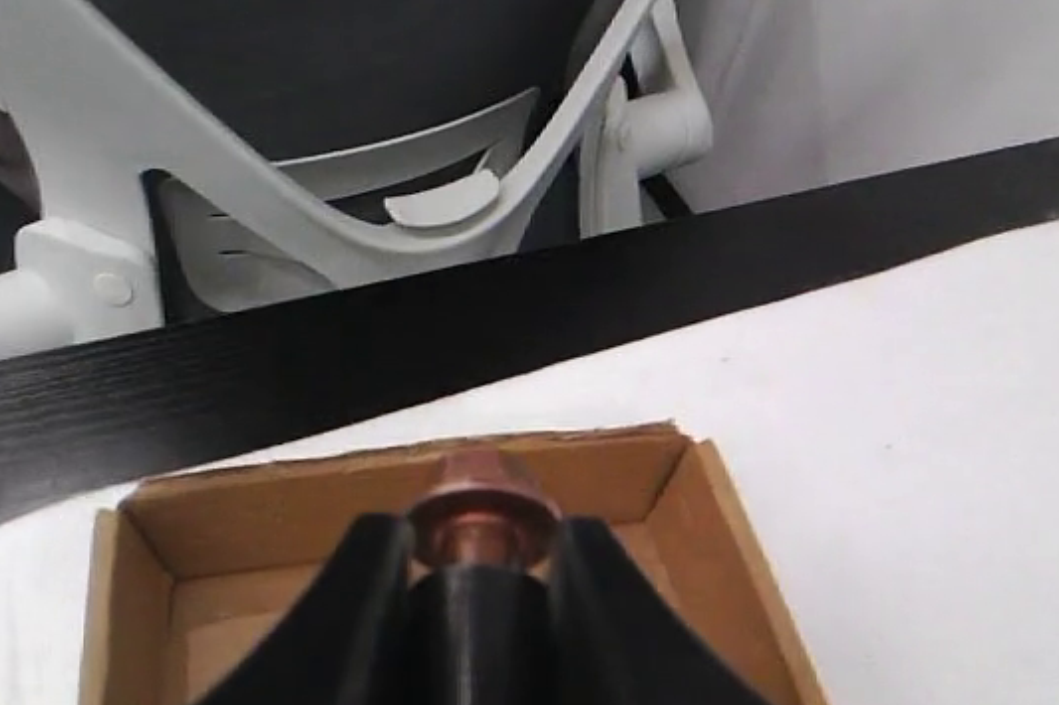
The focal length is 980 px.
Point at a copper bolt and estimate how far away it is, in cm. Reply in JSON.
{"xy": [487, 513], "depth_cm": 11.4}
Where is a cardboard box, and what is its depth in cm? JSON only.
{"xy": [203, 557], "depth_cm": 25.3}
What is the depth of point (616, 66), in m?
0.557
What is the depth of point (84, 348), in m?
0.316
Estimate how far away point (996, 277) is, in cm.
36.4
